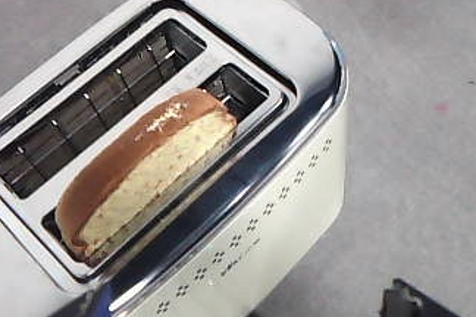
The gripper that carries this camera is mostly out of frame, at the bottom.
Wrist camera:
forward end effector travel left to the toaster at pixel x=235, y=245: 0.22 metres
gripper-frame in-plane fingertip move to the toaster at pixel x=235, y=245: left: 0.01 metres, down: 0.10 metres
